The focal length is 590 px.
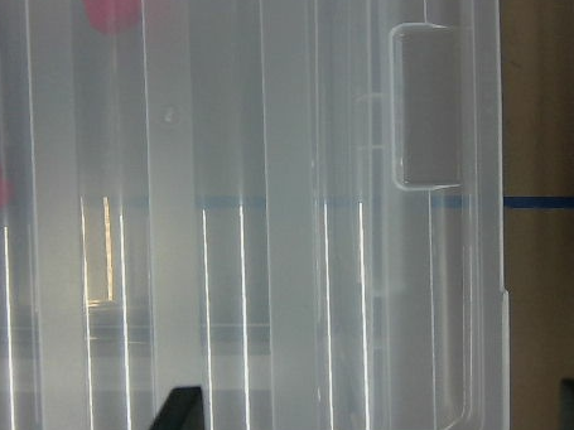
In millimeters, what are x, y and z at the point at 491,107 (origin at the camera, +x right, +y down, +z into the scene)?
(103, -54, 287)

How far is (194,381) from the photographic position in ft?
1.332

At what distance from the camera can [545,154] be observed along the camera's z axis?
1.546 ft

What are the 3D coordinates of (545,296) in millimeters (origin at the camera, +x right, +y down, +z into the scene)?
(217, 69, 481)

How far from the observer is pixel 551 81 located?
46.6 centimetres

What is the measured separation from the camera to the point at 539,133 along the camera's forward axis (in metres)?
0.470

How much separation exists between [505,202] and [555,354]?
0.447ft

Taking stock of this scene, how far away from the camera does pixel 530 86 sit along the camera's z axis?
0.467m

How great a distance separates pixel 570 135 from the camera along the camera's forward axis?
46.8 cm

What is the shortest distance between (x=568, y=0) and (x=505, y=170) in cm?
15.0

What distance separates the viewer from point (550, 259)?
478 mm

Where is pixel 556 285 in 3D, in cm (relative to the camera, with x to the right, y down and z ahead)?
(22.6, 6.0, 48.0)

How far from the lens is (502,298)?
0.974ft

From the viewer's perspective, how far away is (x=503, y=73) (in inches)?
18.43

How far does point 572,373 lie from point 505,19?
0.303 meters
